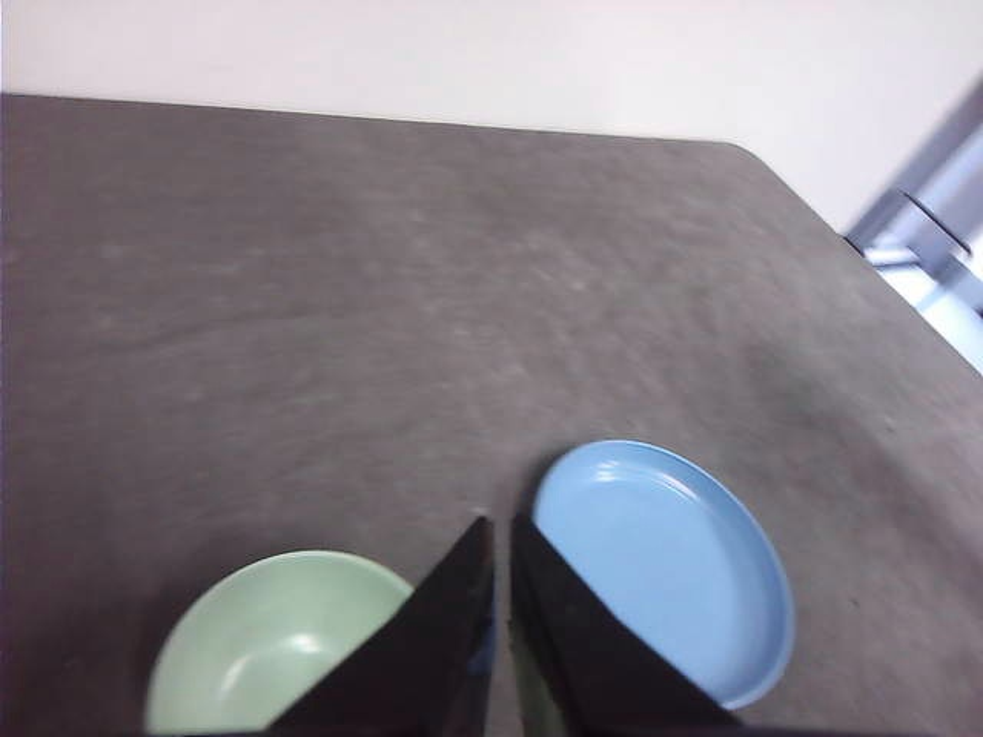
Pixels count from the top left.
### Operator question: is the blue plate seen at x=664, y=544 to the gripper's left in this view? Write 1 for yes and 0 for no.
0

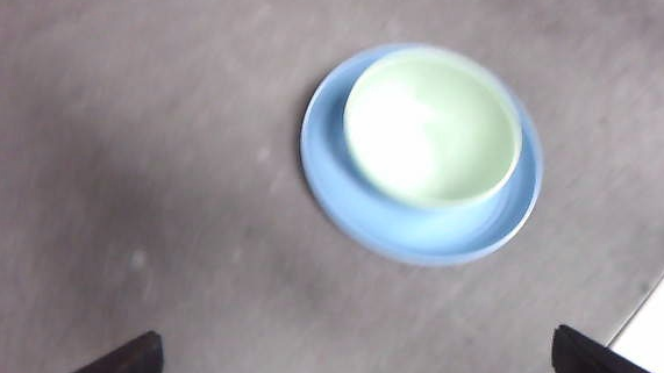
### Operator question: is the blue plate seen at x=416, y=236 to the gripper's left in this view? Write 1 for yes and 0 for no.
0

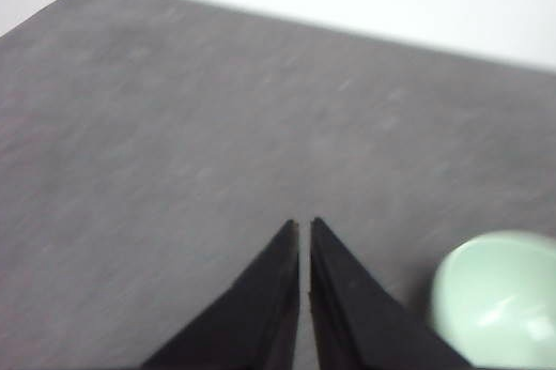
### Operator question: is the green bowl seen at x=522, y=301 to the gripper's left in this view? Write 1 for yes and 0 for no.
0

